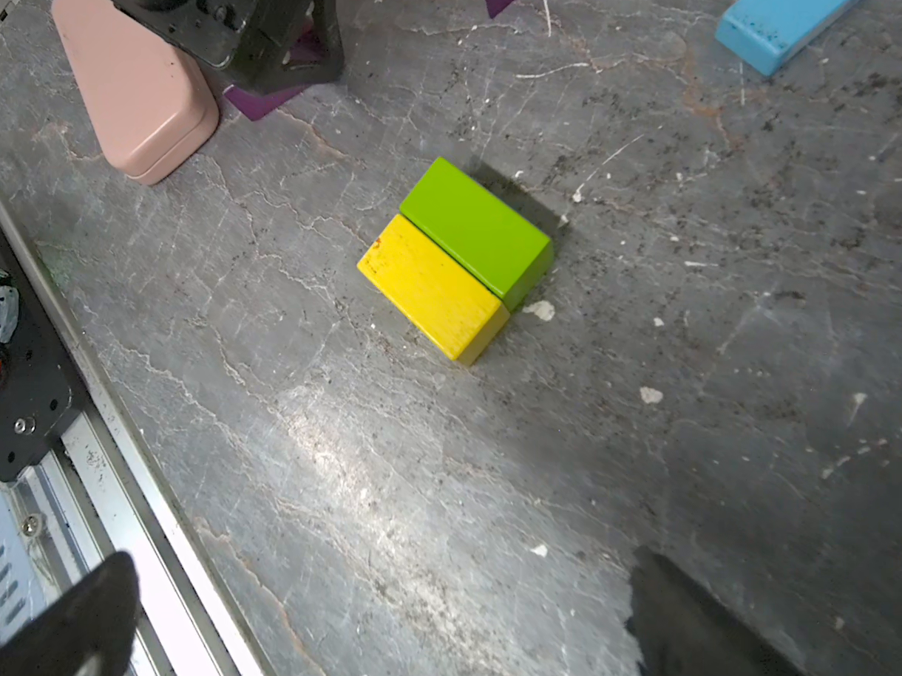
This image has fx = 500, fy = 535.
Determine whether the green brick at (469, 233) is within 4 in of the end-effector fingertips.
Answer:
No.
fingers -> the pink case at (133, 77): lateral, vertical, depth? Reply in plain English.
Answer:
Roughly 6.2 in to the left, 2.4 in up and 10.0 in forward.
